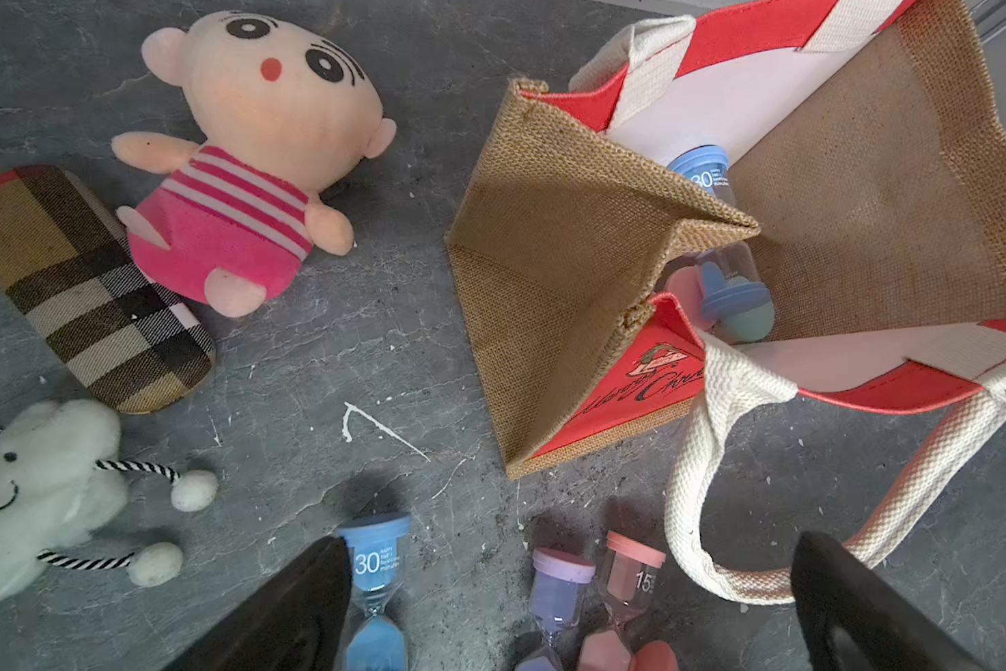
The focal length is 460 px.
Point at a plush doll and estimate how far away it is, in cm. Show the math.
Location: (258, 128)
Opposite edges: (192, 299), (293, 24)
Size in pixels = √((293 − 192)² + (299 − 24)²) = 293 px
True size ≈ 17.1 cm
Depth = focal length × true size ÷ size in pixels = 460 × 17.1 ÷ 293 = 26.8 cm
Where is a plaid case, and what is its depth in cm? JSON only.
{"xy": [87, 290], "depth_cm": 26.3}
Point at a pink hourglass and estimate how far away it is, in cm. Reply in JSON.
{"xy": [655, 670], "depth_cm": 30.6}
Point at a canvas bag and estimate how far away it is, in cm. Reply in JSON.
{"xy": [876, 198], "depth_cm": 27.6}
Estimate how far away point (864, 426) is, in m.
0.452
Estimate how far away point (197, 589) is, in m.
0.274
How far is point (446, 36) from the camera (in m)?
0.417
